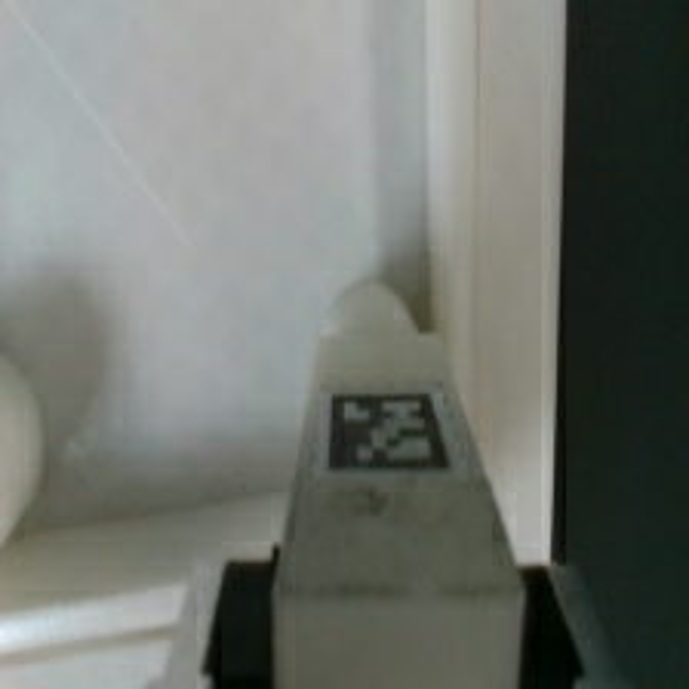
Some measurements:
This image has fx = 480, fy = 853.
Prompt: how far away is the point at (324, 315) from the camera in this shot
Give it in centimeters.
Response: 15 cm.

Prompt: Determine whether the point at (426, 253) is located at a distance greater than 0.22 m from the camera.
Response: Nope.

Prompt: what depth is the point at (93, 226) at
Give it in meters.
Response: 0.14 m.

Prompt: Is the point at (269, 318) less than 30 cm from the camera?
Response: Yep.

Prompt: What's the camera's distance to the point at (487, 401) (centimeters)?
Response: 13 cm.

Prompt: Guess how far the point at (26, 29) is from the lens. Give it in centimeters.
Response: 13 cm.

